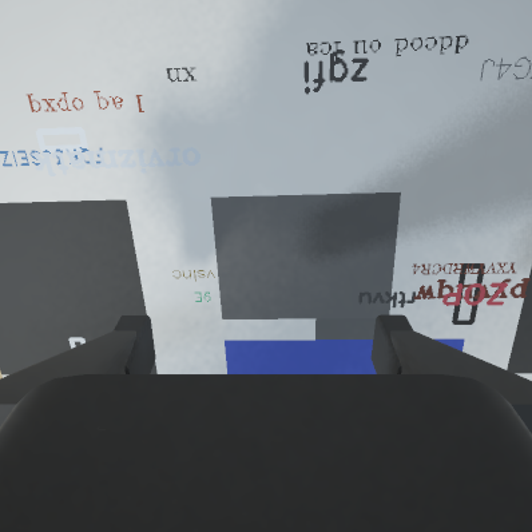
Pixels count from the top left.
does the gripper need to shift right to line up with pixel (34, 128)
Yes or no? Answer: no
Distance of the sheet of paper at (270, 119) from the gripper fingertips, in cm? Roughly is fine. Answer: 6
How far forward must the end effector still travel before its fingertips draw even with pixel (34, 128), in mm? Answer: 32
